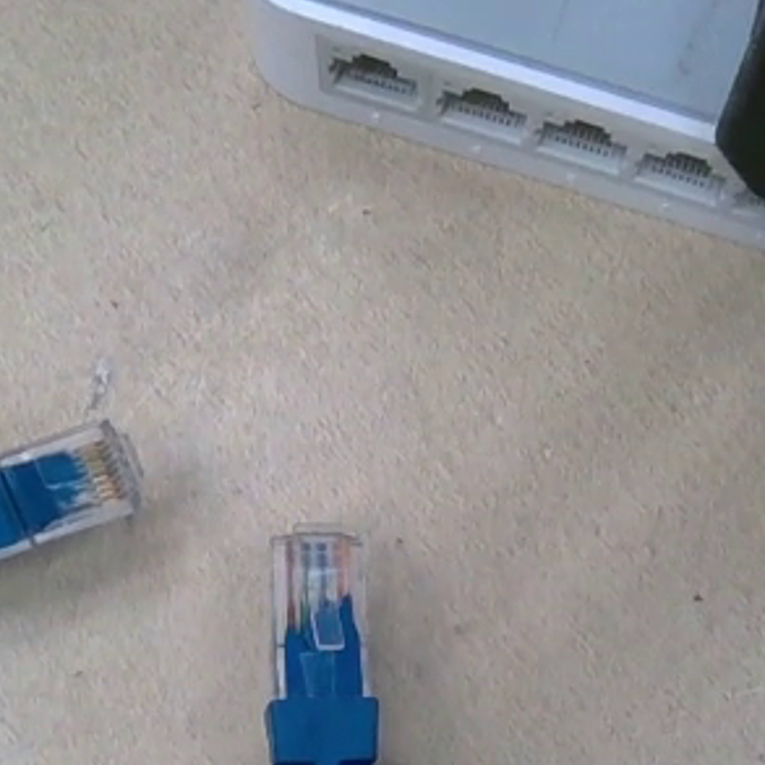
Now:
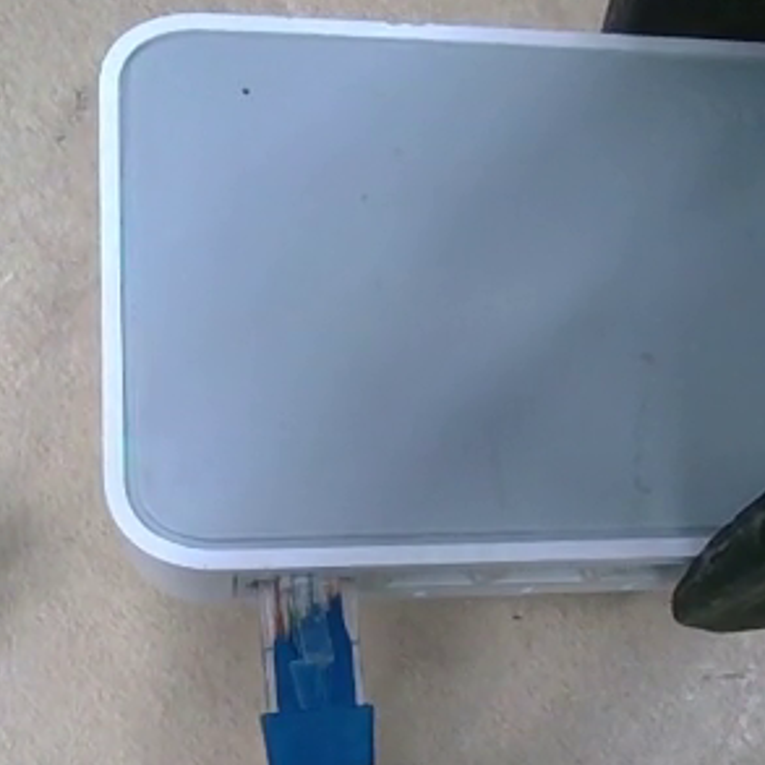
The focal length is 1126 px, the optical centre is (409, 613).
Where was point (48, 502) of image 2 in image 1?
[218, 453]
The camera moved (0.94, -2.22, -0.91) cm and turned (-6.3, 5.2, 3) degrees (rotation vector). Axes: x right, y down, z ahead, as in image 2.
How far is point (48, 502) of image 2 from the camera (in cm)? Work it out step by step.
In image 1: (218, 453)
Lens distortion: small
Without the rotation = (218, 453) rotated by (6.3, -5.2, -3) degrees = (94, 333)
Parallax in y = 333 - 502 = -169 px
Pixels from centre = 333 - 613 = -280 px
Depth = (focal length * move down - pixels from centre * move ahead) / parallax = (1126 * (-2.22) - (-280) * (-0.91)) / (-169) = (-2499.72 - 254.8) / (-169) = -2754.52 / (-169) = 16.3 cm
